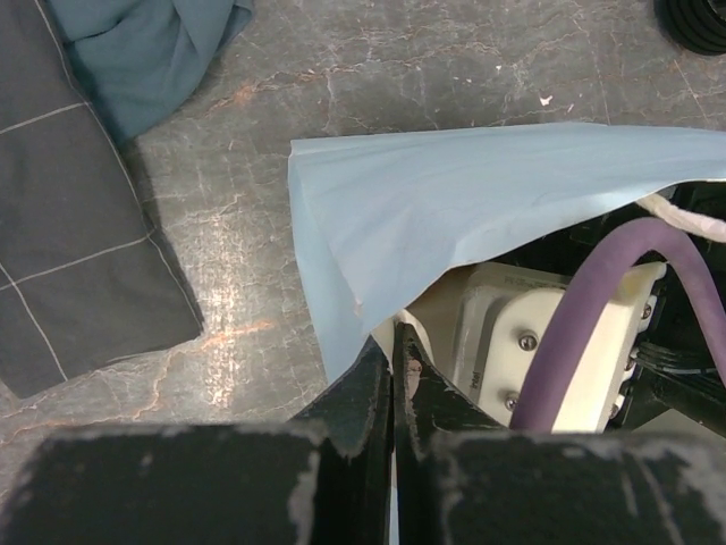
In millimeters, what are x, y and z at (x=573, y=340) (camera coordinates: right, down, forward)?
(39, 13, 89)

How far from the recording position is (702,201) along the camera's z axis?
0.184 m

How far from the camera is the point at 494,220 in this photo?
0.367 feet

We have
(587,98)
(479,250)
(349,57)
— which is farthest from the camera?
(587,98)

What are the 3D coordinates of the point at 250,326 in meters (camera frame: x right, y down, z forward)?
(-0.084, 0.041, 0.376)

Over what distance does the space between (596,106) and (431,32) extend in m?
0.147

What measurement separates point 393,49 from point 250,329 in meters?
0.235

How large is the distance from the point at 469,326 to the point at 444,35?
30.3cm

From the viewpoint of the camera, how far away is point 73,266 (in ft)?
1.104

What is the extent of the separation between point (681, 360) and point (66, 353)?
0.365 metres

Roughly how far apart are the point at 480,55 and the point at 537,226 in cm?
30.7

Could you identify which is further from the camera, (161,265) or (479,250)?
(161,265)

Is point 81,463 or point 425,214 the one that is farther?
point 425,214

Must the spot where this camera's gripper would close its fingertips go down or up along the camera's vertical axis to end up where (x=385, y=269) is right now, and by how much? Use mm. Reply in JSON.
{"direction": "up", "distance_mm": 20}

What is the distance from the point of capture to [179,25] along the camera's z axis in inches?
12.48

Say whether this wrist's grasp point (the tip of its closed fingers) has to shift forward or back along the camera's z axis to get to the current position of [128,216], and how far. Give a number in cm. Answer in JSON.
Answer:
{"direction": "forward", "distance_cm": 18.1}

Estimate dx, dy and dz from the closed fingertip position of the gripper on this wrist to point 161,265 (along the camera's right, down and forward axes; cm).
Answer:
(-14.6, -2.4, 19.6)

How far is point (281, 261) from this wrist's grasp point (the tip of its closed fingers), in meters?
0.236

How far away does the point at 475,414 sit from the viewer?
0.267 feet

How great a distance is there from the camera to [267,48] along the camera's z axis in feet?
1.161

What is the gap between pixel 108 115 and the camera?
0.334 metres

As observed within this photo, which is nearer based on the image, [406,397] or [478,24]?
[406,397]

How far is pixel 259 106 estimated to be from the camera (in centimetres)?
35.8

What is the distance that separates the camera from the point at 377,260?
12.8cm

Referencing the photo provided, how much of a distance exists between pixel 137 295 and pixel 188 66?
0.155 m

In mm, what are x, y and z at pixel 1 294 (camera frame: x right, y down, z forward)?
(-232, 14, 332)

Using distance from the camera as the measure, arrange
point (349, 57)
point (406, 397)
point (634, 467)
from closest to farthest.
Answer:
point (634, 467)
point (406, 397)
point (349, 57)
